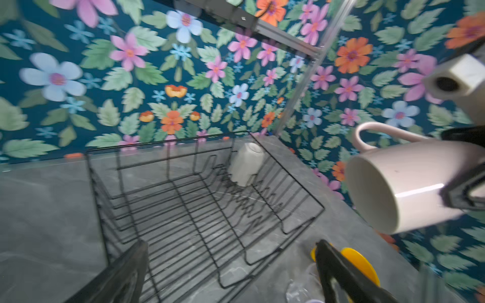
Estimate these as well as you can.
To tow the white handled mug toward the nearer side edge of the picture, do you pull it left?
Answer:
no
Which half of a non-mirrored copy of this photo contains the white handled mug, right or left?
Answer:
right
